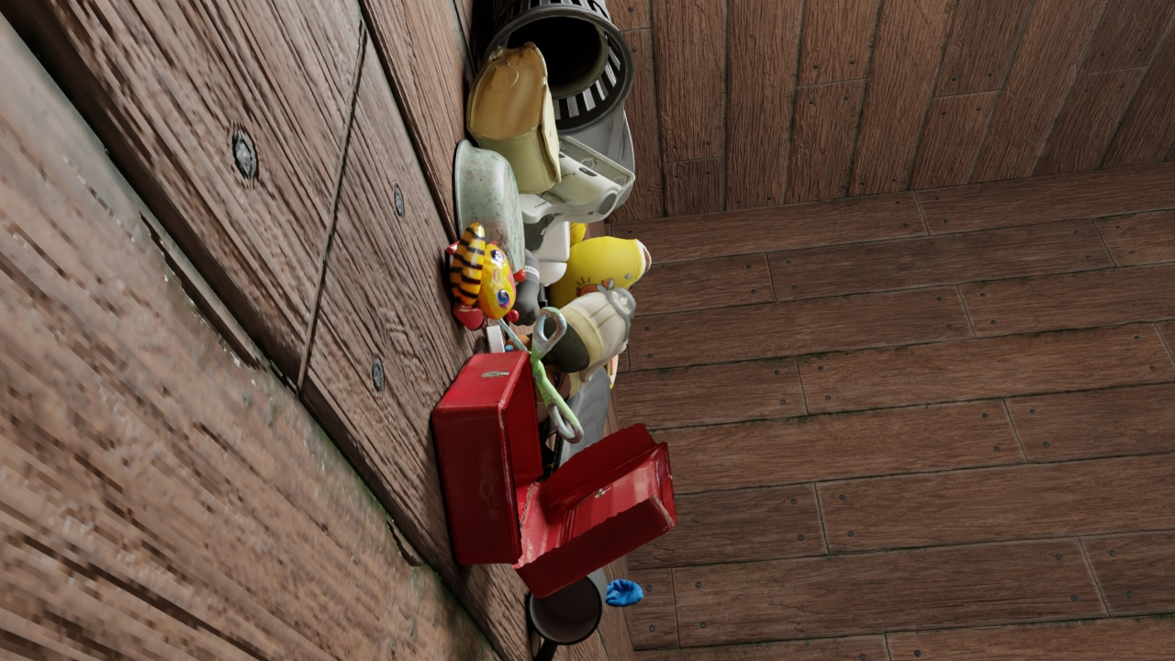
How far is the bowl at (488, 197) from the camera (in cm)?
78.8
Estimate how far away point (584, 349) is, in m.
0.906
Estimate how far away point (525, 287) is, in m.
0.926
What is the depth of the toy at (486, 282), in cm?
68.8
